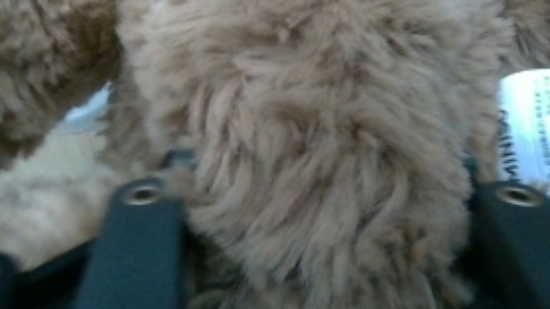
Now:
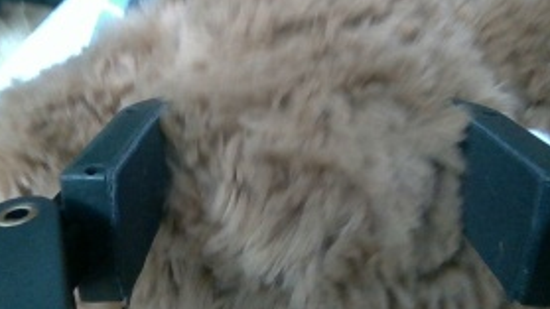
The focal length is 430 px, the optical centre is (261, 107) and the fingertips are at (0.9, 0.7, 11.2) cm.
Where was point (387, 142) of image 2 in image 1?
[383, 33]
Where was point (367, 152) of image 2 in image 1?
[362, 47]
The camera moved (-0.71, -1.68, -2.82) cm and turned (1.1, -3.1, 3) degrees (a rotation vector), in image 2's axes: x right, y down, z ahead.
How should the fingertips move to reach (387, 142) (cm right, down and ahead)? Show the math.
Same point in image 1: (383, 33)
Lens distortion: small
Without the rotation = (383, 33) rotated by (-1.1, 3.1, -3) degrees = (404, 33)
Disparity in y = 33 - 142 = -109 px
Pixels from centre = 33 - 107 = -74 px
Depth = (focal length × move down - pixels from centre × move ahead) / disparity = (430 × (-1.68) - (-74) × (-2.82)) / (-109) = (-722.4 - 208.68) / (-109) = -931.08 / (-109) = 8.5 cm
Right of the camera = (x - centre x) × depth / focal length = (387 - 261) × 8.5 / 430 = 2.5 cm
Down from the camera = (y - centre y) × depth / focal length = (142 - 107) × 8.5 / 430 = 0.7 cm
From the fingertips = (right, down, depth) - fingertips = (2.5, 0.7, 8.5) - (0.9, 0.7, 11.2) = (1.6, 0.0, -2.7) cm
Would closing now pinch that exact spot? maybe
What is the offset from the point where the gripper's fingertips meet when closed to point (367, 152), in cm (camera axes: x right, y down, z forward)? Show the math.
Same point in image 1: (362, 47)
Lens distortion: small
Without the rotation = (362, 47) rotated by (-1.1, 3.1, -3) degrees = (383, 49)
Disparity in y = 49 - 152 = -103 px
Pixels from centre = 49 - 107 = -58 px
Depth = (focal length × move down - pixels from centre × move ahead) / disparity = (430 × (-1.68) - (-58) × (-2.82)) / (-103) = (-722.4 - 163.56) / (-103) = -885.96 / (-103) = 8.6 cm
Right of the camera = (x - centre x) × depth / focal length = (367 - 261) × 8.6 / 430 = 2.1 cm
Down from the camera = (y - centre y) × depth / focal length = (152 - 107) × 8.6 / 430 = 0.9 cm
From the fingertips = (right, down, depth) - fingertips = (2.1, 0.9, 8.6) - (0.9, 0.7, 11.2) = (1.2, 0.2, -2.6) cm
Would closing now pinch that exact spot? maybe
